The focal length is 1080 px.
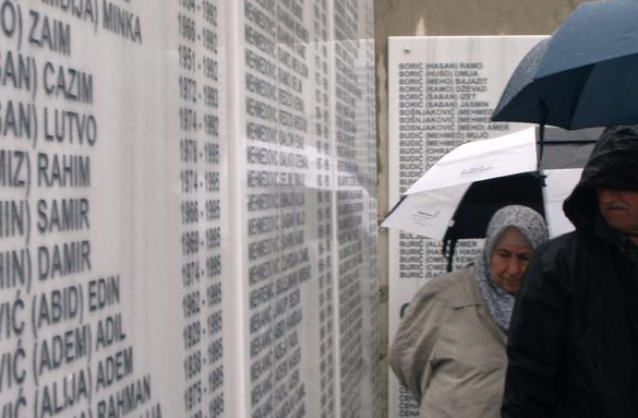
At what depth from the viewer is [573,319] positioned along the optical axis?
9.29 ft

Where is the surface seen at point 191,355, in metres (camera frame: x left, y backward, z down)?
(0.19, -1.59, 0.21)

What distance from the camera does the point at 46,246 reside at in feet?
3.53

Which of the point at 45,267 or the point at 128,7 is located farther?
the point at 128,7

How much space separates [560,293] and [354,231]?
0.98 meters

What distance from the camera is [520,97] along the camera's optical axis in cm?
296

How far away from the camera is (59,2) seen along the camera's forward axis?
3.69 ft

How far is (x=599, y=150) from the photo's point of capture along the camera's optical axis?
113 inches

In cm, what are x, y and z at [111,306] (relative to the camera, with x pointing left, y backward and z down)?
(24, -125, 11)

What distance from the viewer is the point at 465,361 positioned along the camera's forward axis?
11.6 ft

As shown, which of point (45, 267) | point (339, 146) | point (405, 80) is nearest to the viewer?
point (45, 267)

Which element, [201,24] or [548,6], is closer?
[201,24]

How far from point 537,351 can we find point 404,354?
91 cm

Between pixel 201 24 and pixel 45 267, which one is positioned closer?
pixel 45 267

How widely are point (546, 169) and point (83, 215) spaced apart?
3085 mm

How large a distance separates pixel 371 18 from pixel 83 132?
132 inches

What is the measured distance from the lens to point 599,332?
278 cm

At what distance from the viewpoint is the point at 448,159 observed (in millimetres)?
3904

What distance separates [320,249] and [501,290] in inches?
39.1

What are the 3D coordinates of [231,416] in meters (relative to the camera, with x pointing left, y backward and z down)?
(0.14, -1.79, 0.34)

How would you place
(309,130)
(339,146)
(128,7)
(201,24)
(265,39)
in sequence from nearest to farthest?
(128,7), (201,24), (265,39), (309,130), (339,146)

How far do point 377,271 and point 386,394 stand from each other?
0.57 m

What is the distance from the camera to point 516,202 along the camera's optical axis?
163 inches
